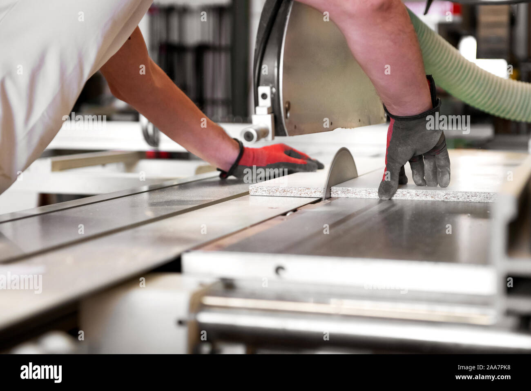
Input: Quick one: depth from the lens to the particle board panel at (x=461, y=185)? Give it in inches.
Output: 58.5
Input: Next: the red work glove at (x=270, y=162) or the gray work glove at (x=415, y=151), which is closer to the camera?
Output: gray work glove
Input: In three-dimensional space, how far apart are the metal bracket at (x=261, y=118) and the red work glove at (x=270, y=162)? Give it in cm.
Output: 36.5
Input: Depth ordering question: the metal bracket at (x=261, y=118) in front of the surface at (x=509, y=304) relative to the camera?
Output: No
